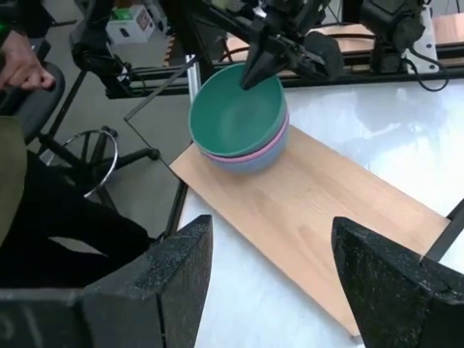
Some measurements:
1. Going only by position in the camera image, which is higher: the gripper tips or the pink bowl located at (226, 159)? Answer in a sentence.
The pink bowl located at (226, 159) is higher in the camera image.
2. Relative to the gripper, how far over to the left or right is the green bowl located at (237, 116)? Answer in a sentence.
The lateral shift required before the jaws line up with the green bowl located at (237, 116) is 0.9 in left.
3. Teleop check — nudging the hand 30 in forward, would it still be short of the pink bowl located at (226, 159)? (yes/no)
no
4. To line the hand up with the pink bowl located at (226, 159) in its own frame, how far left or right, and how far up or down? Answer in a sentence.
To line the gripper up with the pink bowl located at (226, 159) in its own frame, it should move 1.4 in left and 3.1 in down.
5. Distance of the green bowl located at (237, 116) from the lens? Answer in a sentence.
The camera sees the green bowl located at (237, 116) at a depth of 20.1 in.
